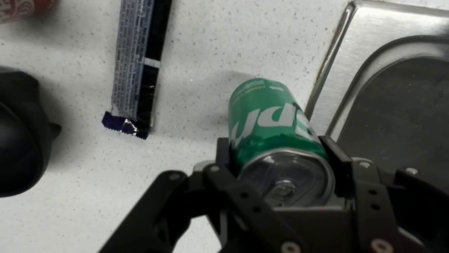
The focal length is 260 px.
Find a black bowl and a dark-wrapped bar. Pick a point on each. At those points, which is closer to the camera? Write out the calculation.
Black bowl: at (20, 140), depth: about 23.6 cm
Dark-wrapped bar: at (137, 59), depth: about 21.4 cm
Comparison: 21.4 < 23.6
Closer: dark-wrapped bar
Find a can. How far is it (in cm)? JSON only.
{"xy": [269, 116], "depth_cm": 14.5}
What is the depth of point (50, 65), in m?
0.239
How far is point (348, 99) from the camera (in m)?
0.248
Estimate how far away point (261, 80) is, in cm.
19.4
